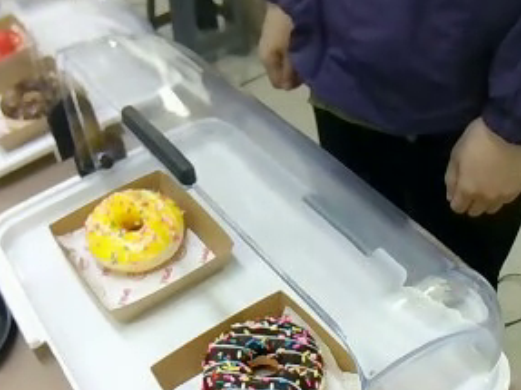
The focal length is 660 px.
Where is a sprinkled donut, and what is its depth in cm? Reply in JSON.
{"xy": [264, 376], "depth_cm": 48.9}
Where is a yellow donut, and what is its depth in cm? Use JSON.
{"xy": [135, 227], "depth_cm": 62.1}
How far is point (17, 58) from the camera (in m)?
0.850
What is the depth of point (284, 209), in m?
0.402
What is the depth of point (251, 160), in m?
0.435
